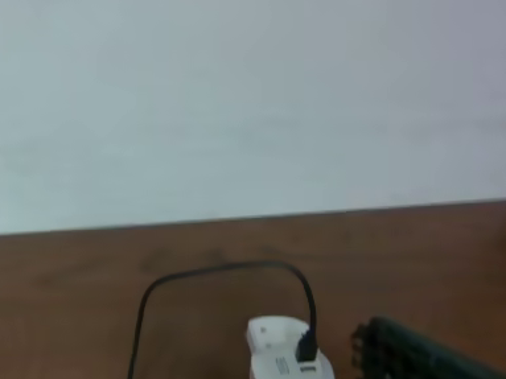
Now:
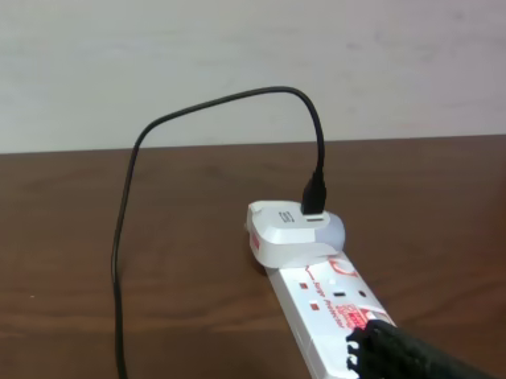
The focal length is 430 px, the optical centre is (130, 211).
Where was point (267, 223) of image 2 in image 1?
[265, 375]
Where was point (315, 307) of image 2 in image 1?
out of view
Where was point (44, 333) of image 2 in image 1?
out of view
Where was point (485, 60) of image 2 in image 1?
[478, 137]
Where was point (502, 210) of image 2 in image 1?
[485, 311]
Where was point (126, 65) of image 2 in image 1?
[129, 156]
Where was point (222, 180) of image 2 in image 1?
[224, 270]
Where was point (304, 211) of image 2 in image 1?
[299, 359]
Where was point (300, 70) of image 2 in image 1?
[298, 153]
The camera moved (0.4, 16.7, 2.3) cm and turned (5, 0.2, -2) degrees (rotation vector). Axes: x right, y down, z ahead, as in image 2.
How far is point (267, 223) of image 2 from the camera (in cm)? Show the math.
Same point in image 1: (265, 375)
Lens distortion: small
With the camera's turn undone = (265, 375) rotated by (-5, -0.2, 2) degrees = (262, 424)
Parallax in y = 424 - 223 = 201 px
Pixels from centre = 424 - 211 = 213 px
Depth = (focal length * move down - pixels from centre * move ahead) / parallax = (430 * 16.7 - 213 * 2.3) / 201 = (7181 - 489.9) / 201 = 6691.1 / 201 = 33.3 cm
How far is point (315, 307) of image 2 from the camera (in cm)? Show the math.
Same point in image 1: out of view, so can't triangulate
Depth by eye ≈ 29.9 cm
